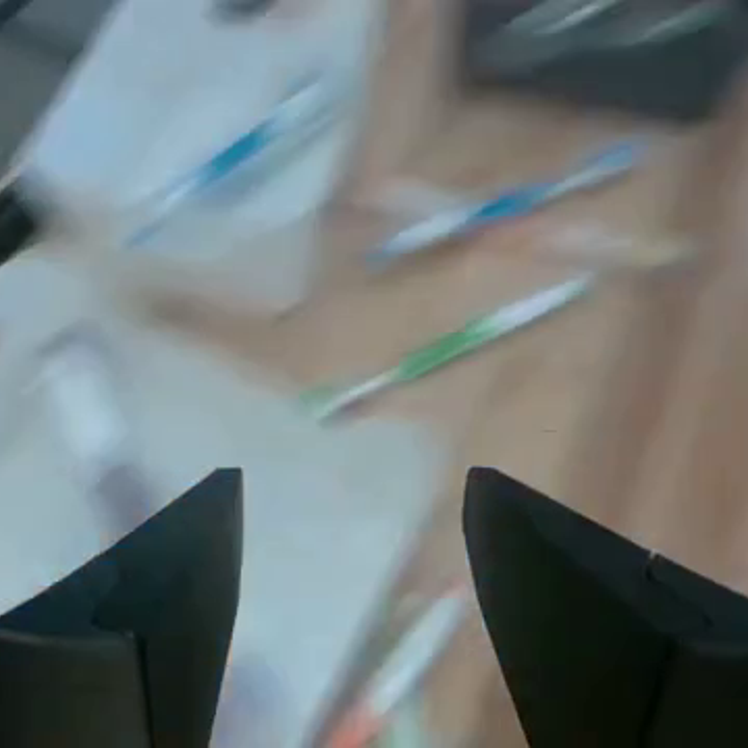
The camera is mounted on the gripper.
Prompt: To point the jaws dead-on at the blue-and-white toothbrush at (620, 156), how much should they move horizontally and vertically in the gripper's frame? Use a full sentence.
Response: Getting the TCP in line with the blue-and-white toothbrush at (620, 156) takes 18.5cm right and 4.4cm up.

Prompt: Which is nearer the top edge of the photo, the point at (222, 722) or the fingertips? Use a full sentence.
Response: The fingertips are nearer the top of the photo than the point at (222, 722).

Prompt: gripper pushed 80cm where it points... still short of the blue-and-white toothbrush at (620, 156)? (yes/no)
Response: no

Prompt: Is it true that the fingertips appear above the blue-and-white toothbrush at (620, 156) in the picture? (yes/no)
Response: No.

